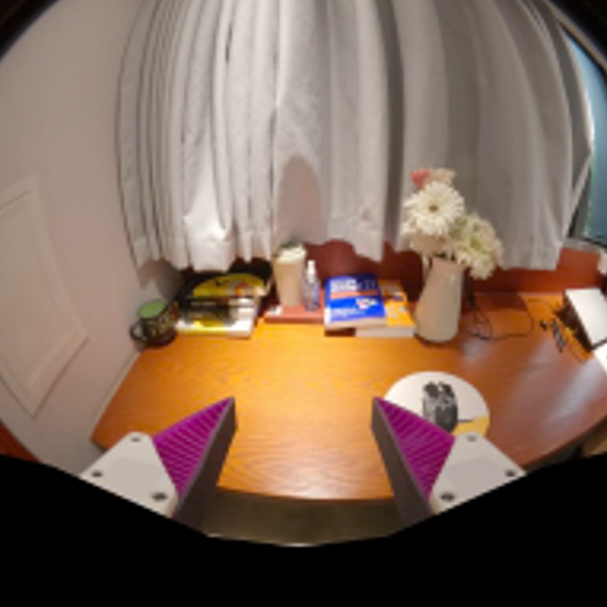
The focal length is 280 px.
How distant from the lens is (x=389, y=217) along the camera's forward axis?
2.175ft

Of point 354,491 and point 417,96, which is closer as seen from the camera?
point 354,491

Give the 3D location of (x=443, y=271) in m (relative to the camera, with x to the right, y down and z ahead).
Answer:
(0.307, -0.068, 0.553)

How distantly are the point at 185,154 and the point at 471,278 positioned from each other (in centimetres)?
86.9

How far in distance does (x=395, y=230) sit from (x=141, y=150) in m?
0.665

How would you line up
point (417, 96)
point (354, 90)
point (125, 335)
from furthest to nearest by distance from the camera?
point (125, 335) → point (354, 90) → point (417, 96)

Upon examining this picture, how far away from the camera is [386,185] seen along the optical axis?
0.524 meters

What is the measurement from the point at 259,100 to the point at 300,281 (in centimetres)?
44.5

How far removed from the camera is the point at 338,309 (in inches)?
27.03

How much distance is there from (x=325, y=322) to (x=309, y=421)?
9.73 inches

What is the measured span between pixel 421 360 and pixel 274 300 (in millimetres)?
422

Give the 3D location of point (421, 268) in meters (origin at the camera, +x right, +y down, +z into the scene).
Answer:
(0.355, -0.104, 0.784)

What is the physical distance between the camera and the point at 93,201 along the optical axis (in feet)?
1.446

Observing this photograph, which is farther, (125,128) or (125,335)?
(125,335)

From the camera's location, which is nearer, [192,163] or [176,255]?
[192,163]

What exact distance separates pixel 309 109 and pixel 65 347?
2.277ft

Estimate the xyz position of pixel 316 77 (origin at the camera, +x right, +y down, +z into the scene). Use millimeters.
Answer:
(29, -479, 444)

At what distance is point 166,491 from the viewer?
0.066 meters

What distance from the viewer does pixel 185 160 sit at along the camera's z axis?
0.485 meters

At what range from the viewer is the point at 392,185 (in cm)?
60.6

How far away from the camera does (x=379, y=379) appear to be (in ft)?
1.820

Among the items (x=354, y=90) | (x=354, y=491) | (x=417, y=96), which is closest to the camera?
(x=354, y=491)

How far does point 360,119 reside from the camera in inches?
18.62
